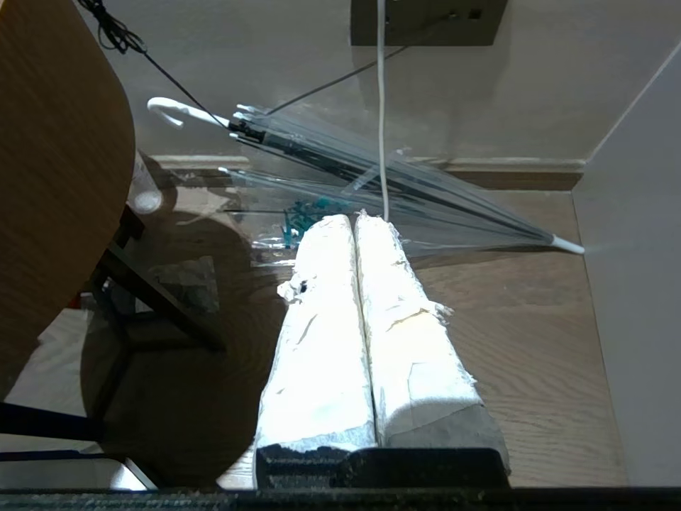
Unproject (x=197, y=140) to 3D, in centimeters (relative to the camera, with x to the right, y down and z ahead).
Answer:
(-24.0, -19.2, 76.0)

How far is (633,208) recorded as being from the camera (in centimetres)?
64.5

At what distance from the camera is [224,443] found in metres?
0.666

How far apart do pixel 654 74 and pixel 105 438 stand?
2.980 feet

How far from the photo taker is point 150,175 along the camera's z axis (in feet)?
2.714

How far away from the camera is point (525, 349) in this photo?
2.361ft

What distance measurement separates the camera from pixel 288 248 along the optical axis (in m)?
0.787

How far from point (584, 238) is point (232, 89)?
608 millimetres

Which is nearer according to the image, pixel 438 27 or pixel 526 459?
pixel 438 27

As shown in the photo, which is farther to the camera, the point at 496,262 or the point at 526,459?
the point at 496,262

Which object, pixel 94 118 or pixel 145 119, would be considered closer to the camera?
pixel 94 118

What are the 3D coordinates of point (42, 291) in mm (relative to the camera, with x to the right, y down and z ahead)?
(-190, 23, 281)

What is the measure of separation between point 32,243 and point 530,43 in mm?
571

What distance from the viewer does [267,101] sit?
670mm

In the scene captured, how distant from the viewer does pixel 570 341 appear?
723mm

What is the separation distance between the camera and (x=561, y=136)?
2.375ft

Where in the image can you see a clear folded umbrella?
(389, 184)

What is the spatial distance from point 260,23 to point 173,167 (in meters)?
0.364
